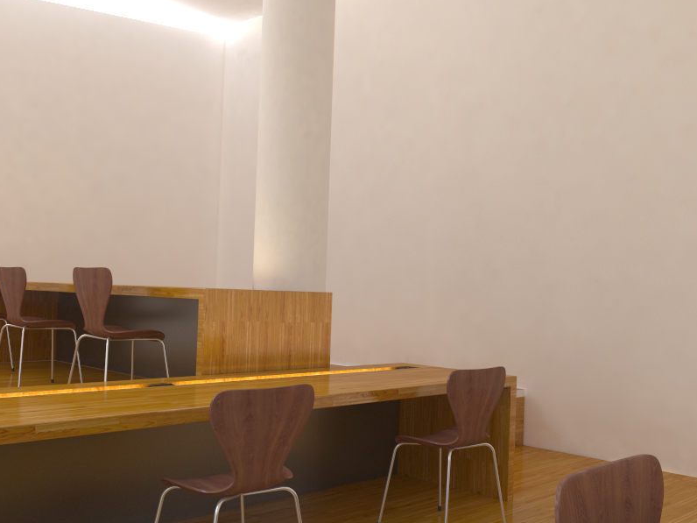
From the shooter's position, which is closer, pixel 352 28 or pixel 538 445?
pixel 538 445

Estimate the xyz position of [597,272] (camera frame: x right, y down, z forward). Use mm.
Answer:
(1569, 66, 4821)

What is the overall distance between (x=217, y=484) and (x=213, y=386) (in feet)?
2.07

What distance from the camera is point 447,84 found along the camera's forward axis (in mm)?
5798

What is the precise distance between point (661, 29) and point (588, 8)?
21.5 inches

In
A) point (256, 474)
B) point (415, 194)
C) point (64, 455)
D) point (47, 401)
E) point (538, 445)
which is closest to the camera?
point (256, 474)

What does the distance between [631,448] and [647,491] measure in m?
3.42

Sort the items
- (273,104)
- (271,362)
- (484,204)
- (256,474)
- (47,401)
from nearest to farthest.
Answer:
(256,474) < (47,401) < (271,362) < (273,104) < (484,204)

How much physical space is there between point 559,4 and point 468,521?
346 cm

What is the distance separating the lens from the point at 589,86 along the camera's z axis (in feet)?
16.2

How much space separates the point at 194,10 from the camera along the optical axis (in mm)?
7516

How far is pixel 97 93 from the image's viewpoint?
7001mm

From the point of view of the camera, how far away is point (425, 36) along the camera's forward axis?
5977 millimetres

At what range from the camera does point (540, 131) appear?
5185 mm

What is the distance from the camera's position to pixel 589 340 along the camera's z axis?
483cm

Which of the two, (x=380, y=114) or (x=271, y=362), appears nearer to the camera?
(x=271, y=362)

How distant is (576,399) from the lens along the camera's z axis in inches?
192

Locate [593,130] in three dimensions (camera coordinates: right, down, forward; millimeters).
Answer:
(1561, -832, 4897)

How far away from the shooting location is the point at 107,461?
3072 millimetres

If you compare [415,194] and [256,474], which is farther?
[415,194]

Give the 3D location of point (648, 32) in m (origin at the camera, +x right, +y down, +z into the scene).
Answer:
(1.82, -1.39, 4.67)

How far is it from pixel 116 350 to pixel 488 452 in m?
2.88

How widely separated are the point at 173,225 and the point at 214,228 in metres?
0.46
